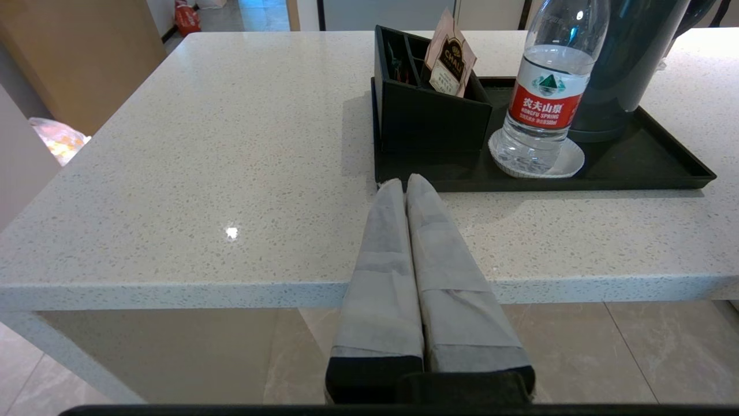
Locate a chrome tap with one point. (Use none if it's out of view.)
none

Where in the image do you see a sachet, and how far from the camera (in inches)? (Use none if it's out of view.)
(x=450, y=55), 17 inches

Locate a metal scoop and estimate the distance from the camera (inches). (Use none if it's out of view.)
none

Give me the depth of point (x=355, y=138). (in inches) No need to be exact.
19 inches

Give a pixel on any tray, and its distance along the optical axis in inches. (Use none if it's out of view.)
(x=663, y=167), 17 inches

